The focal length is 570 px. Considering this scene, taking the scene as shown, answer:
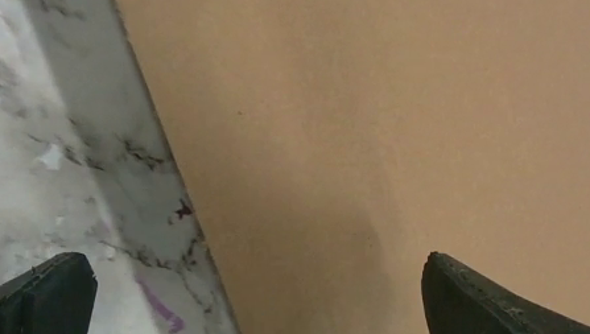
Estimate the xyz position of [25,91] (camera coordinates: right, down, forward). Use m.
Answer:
(-0.081, -0.022, 0.169)

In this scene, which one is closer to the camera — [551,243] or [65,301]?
[65,301]

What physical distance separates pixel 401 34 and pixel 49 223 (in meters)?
0.120

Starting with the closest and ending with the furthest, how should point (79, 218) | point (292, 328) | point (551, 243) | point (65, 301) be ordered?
point (65, 301) < point (292, 328) < point (79, 218) < point (551, 243)

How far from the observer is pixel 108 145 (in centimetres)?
18.3

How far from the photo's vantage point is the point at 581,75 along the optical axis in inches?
8.39

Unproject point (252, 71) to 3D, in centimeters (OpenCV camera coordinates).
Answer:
(-1.1, -2.3, 14.2)

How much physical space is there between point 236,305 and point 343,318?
0.108ft

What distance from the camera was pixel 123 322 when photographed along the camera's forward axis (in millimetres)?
186

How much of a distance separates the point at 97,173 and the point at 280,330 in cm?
7.9

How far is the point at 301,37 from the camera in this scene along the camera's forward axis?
0.488 ft

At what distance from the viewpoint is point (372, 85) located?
0.161 metres

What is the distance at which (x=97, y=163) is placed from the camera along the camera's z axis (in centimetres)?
18.1

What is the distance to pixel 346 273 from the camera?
0.519ft

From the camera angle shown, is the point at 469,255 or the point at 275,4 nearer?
the point at 275,4

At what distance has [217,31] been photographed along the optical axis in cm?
13.7

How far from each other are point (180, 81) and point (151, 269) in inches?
3.23

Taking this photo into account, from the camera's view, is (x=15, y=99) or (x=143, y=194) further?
(x=143, y=194)

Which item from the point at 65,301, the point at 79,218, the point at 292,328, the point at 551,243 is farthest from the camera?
the point at 551,243

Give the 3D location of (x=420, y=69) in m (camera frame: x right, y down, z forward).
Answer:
(0.037, -0.028, 0.171)

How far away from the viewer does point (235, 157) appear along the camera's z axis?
0.462 ft

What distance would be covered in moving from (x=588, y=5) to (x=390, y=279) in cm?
13.0

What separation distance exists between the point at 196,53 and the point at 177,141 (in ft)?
0.069
